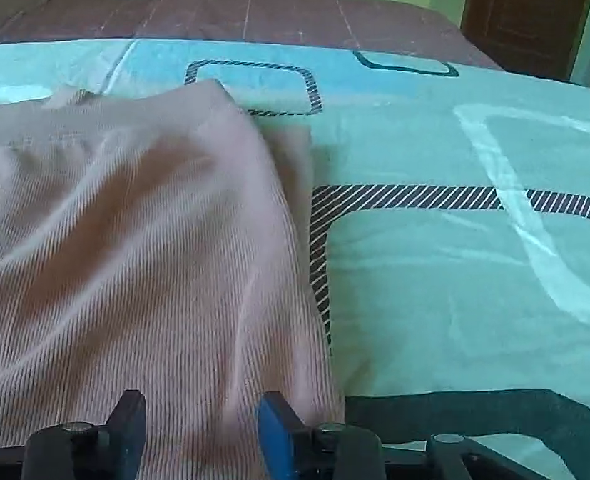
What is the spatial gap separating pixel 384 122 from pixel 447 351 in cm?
21.5

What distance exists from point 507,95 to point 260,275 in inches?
14.63

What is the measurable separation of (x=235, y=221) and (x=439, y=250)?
0.358 feet

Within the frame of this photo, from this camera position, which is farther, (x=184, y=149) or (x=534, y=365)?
(x=184, y=149)

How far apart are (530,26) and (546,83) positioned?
2.778 m

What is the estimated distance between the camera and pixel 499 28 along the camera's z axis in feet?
9.251

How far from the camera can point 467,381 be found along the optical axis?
0.210 m

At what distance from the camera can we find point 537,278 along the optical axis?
0.269 meters

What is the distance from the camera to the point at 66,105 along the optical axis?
34.5 centimetres

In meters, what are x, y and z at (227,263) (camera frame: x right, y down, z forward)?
(-0.030, 0.011, 0.238)

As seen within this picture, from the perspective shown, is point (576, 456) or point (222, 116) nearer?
point (576, 456)

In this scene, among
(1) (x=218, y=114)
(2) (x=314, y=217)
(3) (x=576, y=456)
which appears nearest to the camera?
(3) (x=576, y=456)

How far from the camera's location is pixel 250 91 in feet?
1.350

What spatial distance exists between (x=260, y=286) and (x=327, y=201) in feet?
0.309

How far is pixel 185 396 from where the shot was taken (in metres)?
0.182

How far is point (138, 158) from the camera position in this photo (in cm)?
27.9

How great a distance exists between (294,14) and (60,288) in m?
1.454

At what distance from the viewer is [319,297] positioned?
0.800 feet

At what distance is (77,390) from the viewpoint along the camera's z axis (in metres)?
0.177

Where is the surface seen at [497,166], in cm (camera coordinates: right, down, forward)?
(14.5, -5.3, 35.8)

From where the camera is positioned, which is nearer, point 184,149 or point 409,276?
point 409,276

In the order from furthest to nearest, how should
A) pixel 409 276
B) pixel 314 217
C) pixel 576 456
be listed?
pixel 314 217
pixel 409 276
pixel 576 456

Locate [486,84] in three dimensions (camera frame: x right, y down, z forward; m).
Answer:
(0.195, -0.154, 0.494)
